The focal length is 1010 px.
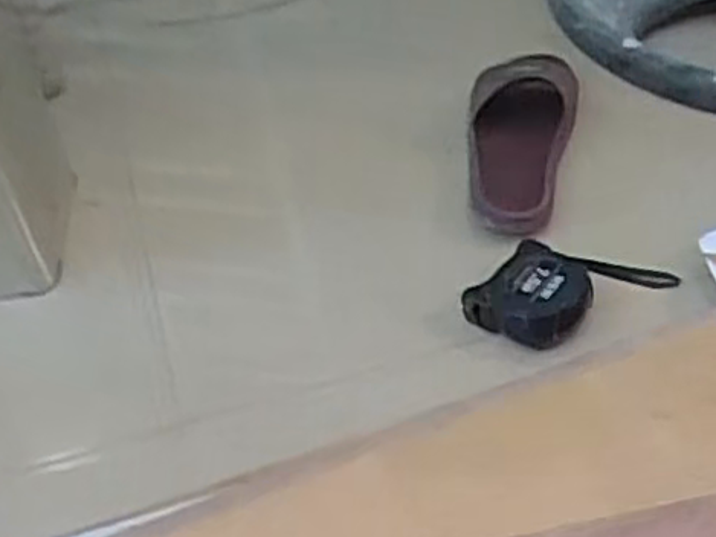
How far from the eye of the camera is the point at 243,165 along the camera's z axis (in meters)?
1.482

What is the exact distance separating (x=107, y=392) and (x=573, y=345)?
0.399 meters

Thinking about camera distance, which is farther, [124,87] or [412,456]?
[124,87]

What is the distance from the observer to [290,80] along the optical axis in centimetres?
126.3

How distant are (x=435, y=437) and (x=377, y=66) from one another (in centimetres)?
64.6

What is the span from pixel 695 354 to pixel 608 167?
0.252 metres

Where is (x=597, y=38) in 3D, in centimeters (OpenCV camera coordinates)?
(24.7, -23.9, 102.5)

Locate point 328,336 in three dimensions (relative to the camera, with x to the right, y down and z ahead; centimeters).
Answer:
(-2.1, 5.2, 79.1)

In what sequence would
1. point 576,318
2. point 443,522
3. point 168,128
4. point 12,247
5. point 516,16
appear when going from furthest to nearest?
point 168,128 → point 516,16 → point 12,247 → point 576,318 → point 443,522

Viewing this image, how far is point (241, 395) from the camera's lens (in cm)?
77.5

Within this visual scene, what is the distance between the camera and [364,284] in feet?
2.684

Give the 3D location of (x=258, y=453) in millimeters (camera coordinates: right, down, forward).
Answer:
(-71, 137, 767)

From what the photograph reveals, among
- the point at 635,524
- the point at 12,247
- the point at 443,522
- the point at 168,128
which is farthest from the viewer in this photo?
the point at 168,128

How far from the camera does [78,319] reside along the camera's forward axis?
0.875 metres

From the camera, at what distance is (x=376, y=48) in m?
1.212

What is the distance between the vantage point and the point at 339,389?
77.7cm

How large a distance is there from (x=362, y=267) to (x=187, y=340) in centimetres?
14.5

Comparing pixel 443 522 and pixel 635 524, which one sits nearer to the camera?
pixel 635 524

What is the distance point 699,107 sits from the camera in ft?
3.088

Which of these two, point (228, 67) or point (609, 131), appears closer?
point (609, 131)

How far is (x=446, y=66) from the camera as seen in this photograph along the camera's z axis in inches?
48.98

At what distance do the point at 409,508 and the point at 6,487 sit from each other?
0.303 metres

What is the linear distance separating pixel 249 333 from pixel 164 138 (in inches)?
27.34
